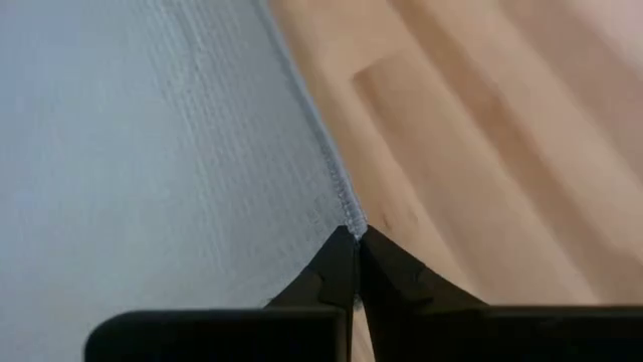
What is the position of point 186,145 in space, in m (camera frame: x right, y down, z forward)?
(-0.087, -0.024, 0.197)

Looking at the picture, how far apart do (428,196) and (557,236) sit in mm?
59

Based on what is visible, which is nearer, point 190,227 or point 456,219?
point 456,219

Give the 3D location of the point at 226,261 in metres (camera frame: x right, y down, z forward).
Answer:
(-0.058, 0.043, 0.182)

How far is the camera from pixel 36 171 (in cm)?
21.1

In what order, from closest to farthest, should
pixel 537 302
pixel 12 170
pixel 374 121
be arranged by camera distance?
pixel 537 302, pixel 374 121, pixel 12 170

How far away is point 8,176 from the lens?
0.697ft

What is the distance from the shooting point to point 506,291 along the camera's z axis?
0.489 ft

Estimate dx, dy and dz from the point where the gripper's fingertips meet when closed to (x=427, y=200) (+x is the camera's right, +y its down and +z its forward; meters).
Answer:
(0.038, -0.011, 0.055)

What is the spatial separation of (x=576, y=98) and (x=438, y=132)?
65mm

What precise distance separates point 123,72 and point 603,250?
0.28m

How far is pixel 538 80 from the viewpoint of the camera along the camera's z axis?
0.531ft

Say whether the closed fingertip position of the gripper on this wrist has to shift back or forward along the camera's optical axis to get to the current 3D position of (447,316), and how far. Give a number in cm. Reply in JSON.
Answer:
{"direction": "back", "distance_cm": 6.5}

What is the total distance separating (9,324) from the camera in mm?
200

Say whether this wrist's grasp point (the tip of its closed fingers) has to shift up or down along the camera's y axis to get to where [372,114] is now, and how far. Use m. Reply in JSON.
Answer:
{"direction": "up", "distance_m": 0.057}

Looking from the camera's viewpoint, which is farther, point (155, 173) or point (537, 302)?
point (155, 173)

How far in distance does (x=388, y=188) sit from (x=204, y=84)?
0.13 meters

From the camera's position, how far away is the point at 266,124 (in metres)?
0.19

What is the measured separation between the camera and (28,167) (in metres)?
0.21

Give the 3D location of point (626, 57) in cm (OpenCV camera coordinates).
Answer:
(14.0, -6.0, 15.4)

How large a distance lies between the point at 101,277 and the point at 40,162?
0.09 metres

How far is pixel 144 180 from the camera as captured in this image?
0.651 ft

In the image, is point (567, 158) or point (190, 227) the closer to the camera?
point (567, 158)

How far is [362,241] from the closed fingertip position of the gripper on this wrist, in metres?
0.02

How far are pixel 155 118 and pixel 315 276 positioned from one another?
0.18 m

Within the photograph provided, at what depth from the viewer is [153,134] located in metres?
0.20

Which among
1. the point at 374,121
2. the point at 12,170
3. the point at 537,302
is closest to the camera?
the point at 537,302
